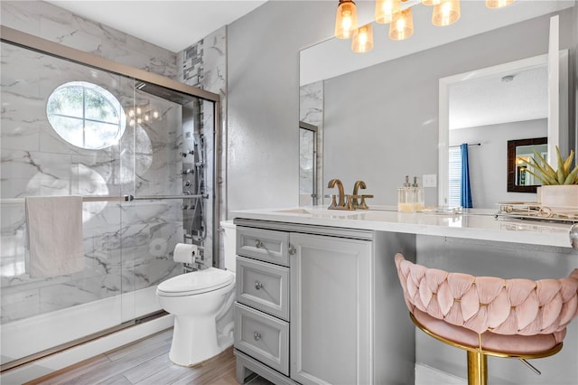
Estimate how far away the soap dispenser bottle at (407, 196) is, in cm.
143.2
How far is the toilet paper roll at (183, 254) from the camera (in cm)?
224.2
